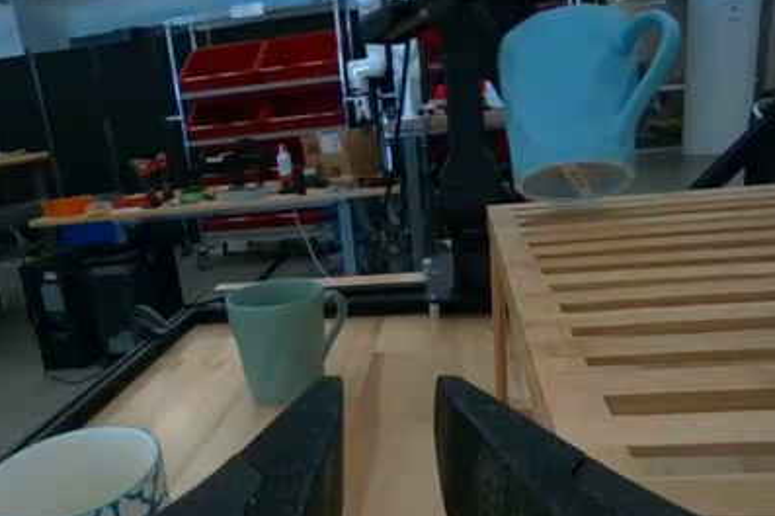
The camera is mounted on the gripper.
If objects are stored in an array ordered by image column, with index 0 at the left, which gets the last index: the blue mug @ [572, 81] or the green mug @ [280, 335]?
Answer: The blue mug
Rejecting the object shown lower in the frame, which of the blue mug @ [572, 81] or the green mug @ [280, 335] would be chosen?
Answer: The blue mug
To find the blue mug @ [572, 81] in the image after spotting the green mug @ [280, 335], should I look left or right?
Answer: Right
Would the green mug @ [280, 335] need a longer hook than the blue mug @ [572, 81] to pull it in to the camera?
Answer: Yes
Which side of the photo, bottom or top, should a crop start from so that the green mug @ [280, 335] disappears before the blue mug @ [572, 81]?
Answer: Bottom
